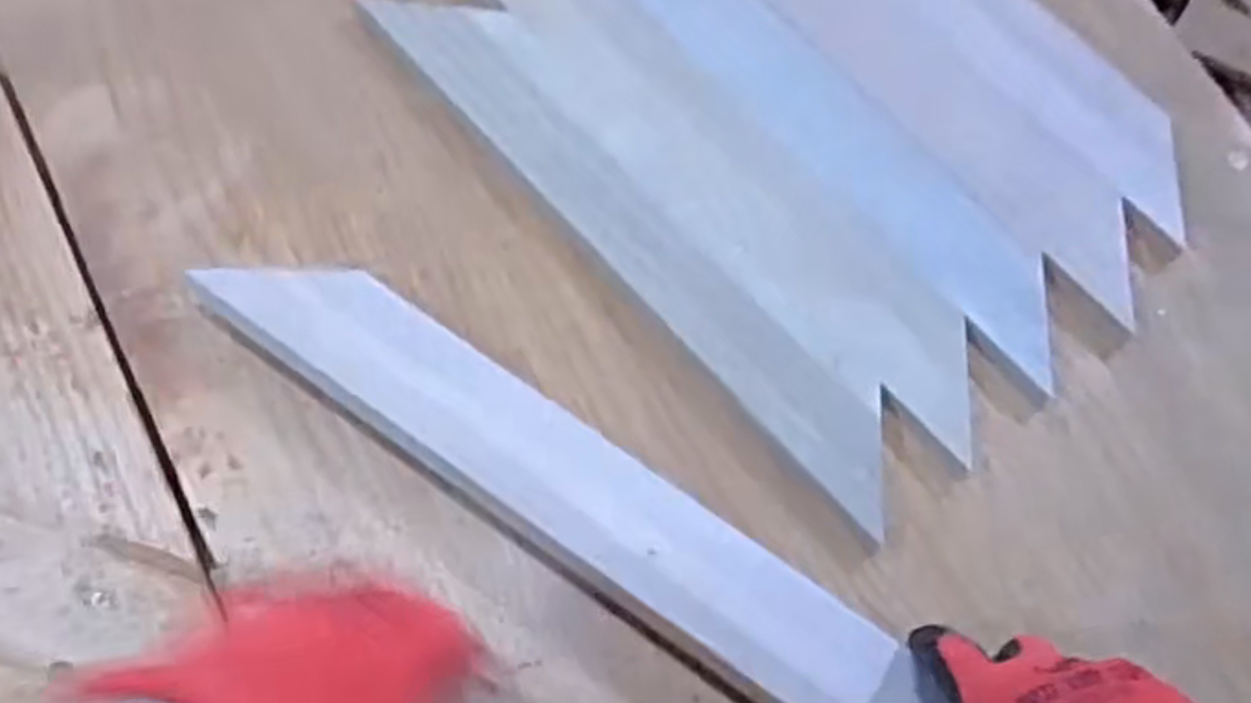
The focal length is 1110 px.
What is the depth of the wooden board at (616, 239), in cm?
55.2
